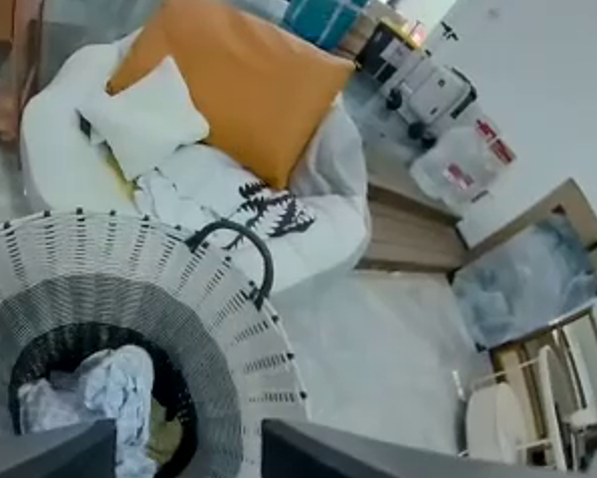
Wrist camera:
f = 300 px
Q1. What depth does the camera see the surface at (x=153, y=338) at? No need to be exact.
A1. About 48 centimeters

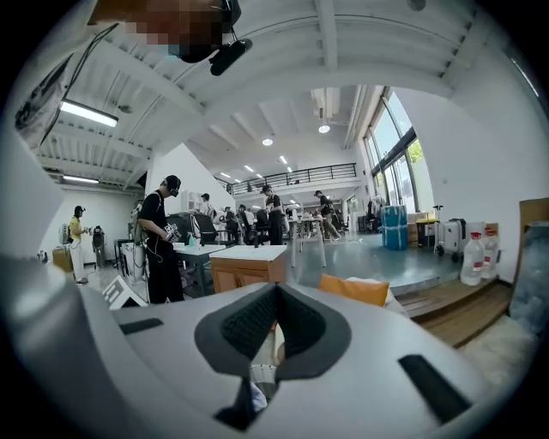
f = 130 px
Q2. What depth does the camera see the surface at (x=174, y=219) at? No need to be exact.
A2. About 224 centimeters

